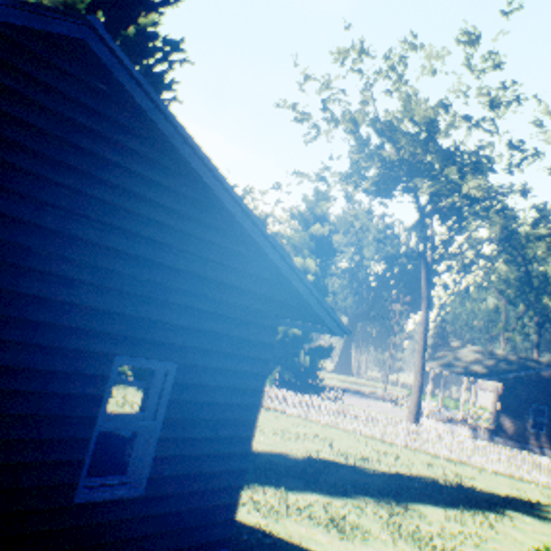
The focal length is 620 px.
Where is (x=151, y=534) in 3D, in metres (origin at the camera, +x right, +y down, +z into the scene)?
(-1.51, 3.17, 8.60)

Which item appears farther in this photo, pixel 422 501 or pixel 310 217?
pixel 310 217

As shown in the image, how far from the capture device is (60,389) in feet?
23.5

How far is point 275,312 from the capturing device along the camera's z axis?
33.2 feet

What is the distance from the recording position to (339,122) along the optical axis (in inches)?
1412

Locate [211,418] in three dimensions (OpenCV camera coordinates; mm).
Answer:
(-853, 1923, 9219)

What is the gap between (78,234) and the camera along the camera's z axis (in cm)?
701

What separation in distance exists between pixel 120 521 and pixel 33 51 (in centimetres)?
550

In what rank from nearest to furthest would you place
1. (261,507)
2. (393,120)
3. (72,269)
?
(72,269) → (261,507) → (393,120)

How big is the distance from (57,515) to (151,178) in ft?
12.5

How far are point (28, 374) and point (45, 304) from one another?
703mm

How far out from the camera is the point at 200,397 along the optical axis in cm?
897

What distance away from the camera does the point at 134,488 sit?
8.30m

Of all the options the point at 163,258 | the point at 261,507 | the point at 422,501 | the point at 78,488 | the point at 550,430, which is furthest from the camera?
the point at 550,430

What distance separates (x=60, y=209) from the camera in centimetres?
678

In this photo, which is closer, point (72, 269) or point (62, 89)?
point (62, 89)

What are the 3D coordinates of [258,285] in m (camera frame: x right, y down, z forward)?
(-0.24, 0.09, 9.67)

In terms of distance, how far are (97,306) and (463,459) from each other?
2929cm

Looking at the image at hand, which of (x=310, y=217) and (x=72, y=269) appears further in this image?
(x=310, y=217)

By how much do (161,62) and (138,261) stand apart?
50.1 ft

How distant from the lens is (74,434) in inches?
291

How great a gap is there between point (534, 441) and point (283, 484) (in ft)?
83.2

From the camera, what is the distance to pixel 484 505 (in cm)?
2313
